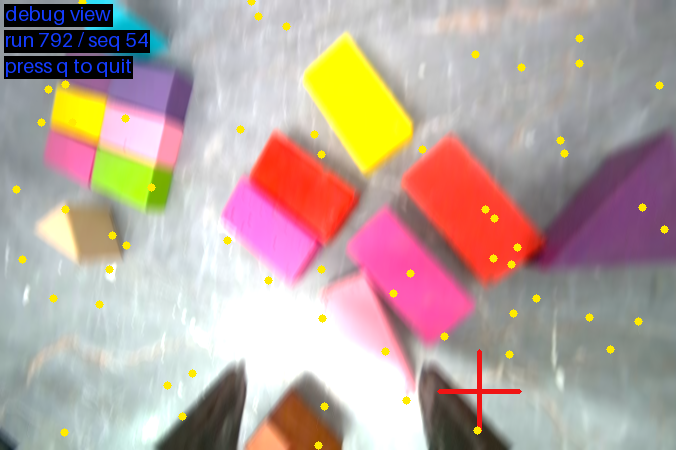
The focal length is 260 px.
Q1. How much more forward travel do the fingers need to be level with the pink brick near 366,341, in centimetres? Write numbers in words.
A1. three centimetres

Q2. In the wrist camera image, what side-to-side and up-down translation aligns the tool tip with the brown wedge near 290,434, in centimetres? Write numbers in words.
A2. left two centimetres, down six centimetres

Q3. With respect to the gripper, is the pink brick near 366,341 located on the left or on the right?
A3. right

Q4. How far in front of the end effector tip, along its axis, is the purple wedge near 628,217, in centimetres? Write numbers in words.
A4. two centimetres

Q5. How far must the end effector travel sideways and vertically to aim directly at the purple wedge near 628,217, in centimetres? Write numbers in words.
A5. right ten centimetres, up five centimetres

